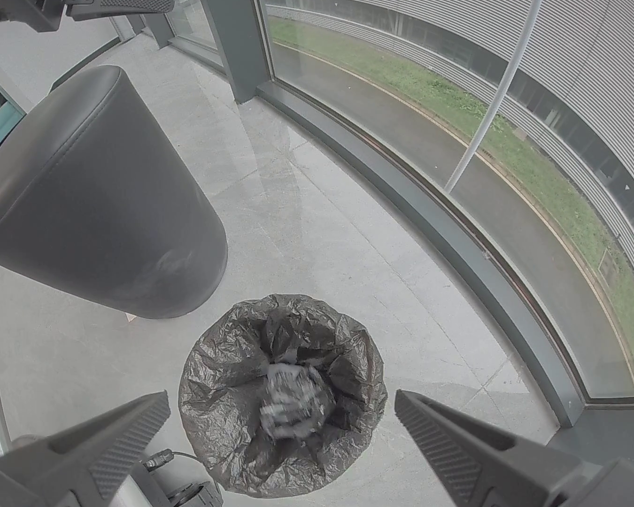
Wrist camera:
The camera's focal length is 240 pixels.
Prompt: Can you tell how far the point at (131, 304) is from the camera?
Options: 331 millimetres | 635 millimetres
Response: 331 millimetres

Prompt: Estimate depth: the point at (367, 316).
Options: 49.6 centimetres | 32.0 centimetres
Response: 49.6 centimetres

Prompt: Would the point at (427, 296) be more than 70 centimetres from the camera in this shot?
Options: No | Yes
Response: No

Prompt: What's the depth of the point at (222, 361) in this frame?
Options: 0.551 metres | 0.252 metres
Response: 0.252 metres

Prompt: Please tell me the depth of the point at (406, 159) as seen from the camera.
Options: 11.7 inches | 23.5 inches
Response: 23.5 inches

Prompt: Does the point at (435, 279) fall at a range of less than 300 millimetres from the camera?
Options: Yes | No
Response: No

